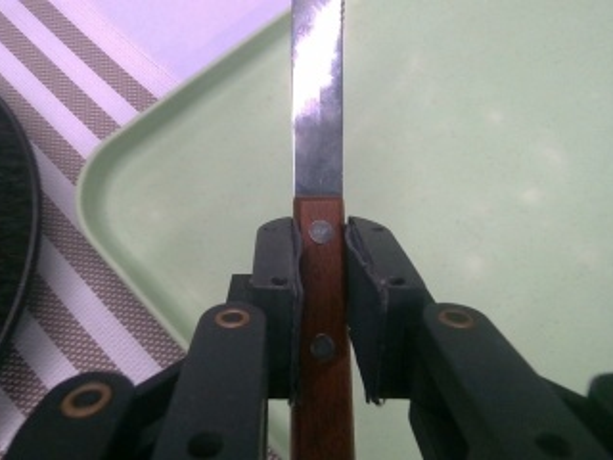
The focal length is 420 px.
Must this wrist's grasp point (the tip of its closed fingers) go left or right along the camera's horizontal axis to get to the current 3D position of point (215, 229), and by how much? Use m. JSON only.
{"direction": "left", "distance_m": 0.040}

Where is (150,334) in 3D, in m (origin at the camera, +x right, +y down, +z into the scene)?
(-0.061, 0.041, 0.158)

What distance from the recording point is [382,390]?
76 millimetres

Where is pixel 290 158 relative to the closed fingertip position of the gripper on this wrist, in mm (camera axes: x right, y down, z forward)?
(-10, -40, 75)

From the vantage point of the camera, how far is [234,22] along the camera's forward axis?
0.730 feet

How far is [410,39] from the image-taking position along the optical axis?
0.223m

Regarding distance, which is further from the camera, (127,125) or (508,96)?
(508,96)

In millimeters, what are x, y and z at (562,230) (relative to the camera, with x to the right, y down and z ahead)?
(111, 0, 189)

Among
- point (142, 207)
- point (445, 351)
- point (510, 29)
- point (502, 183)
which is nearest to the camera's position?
point (445, 351)

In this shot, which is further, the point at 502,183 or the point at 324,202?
the point at 502,183

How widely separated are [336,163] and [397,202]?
0.094 metres

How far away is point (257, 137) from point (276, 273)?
0.414 feet

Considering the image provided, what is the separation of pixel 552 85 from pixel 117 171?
8.58 inches

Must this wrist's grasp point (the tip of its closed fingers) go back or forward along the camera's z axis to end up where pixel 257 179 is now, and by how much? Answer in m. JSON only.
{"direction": "forward", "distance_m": 0.070}

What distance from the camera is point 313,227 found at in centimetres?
9.4

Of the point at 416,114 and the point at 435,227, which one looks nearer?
the point at 435,227

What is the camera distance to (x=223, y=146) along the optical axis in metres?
0.188

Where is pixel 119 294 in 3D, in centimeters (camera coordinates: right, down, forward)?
(-7.5, 2.6, 16.2)

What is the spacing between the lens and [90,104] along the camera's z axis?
19.4 centimetres

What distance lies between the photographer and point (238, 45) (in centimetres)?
19.8

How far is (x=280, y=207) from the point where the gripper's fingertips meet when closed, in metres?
0.069

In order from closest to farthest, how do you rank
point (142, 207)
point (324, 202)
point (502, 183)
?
1. point (324, 202)
2. point (142, 207)
3. point (502, 183)

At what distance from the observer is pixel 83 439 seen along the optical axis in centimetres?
4.7

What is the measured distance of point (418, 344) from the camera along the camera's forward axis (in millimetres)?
71

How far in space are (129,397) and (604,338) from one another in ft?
0.612

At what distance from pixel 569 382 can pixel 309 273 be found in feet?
0.438

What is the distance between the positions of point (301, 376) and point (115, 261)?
100mm
